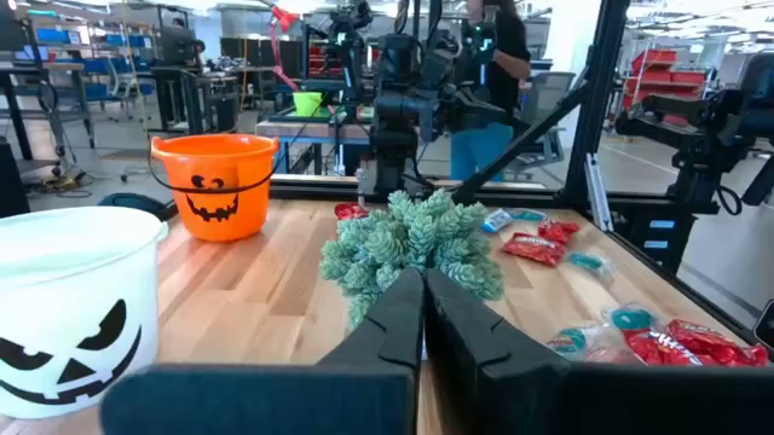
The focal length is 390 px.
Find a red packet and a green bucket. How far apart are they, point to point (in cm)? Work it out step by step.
Red packet: at (530, 247), depth ≈ 57.9 cm
Green bucket: at (307, 100), depth ≈ 200.4 cm
Difference across the image ≈ 90.6 cm
Depth difference = 200.4 − 57.9 = 142.5 cm
Total distance = √(difference across the image² + depth difference²) = √(90.6² + 142.5²) = 168.9 cm
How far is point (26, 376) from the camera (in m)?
0.264
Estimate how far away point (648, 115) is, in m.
0.799
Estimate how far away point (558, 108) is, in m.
0.713
